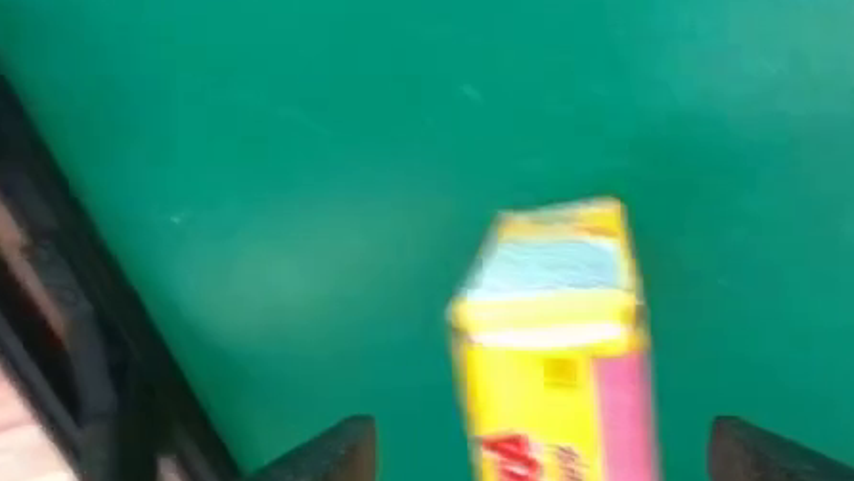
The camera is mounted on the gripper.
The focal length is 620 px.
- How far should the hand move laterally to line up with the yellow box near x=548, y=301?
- 0.1 in to the right.
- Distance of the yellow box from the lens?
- That's 5.1 in.
